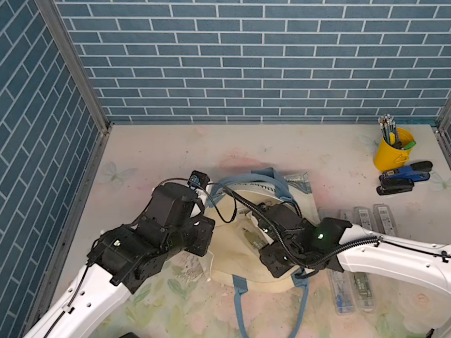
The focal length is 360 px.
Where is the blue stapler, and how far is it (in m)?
(420, 170), 1.072 m
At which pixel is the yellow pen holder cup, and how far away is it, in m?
(387, 158), 1.046 m
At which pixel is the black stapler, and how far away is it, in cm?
(388, 185), 104.8 cm
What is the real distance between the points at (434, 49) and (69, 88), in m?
1.10
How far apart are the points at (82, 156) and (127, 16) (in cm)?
47.1
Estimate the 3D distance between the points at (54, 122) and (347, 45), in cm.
86.4
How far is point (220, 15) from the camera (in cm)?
97.7
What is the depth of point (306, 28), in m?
1.00
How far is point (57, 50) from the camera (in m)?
1.02
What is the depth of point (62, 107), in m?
1.05
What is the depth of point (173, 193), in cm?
53.9
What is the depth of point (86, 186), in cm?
113.2
